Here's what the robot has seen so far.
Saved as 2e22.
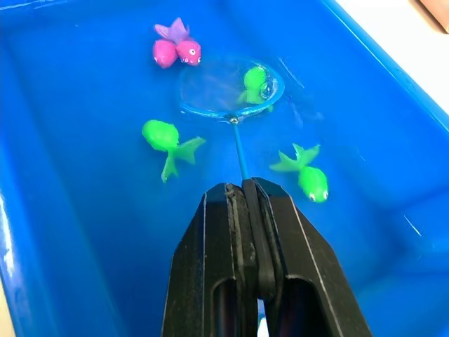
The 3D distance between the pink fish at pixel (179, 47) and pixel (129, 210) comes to 0.110 m.
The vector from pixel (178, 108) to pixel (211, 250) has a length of 0.127 m.
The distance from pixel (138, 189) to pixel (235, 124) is 0.069 m.
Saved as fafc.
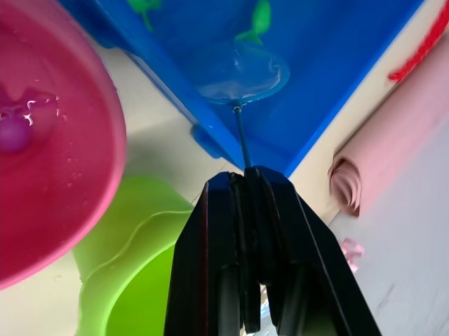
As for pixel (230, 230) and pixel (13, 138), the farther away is pixel (13, 138).
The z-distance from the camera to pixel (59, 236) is 0.110 m.
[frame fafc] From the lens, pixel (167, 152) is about 0.217 m away.
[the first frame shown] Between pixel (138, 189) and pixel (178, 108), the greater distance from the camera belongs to pixel (178, 108).
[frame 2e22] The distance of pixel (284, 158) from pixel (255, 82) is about 0.053 m.
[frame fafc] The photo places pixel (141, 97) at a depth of 0.183 m.
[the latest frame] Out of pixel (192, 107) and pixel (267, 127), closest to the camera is pixel (192, 107).
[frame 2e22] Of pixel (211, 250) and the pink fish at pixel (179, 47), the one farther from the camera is the pink fish at pixel (179, 47).
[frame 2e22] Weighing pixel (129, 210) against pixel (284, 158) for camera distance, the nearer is pixel (129, 210).
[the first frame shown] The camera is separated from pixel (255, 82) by 0.176 m.
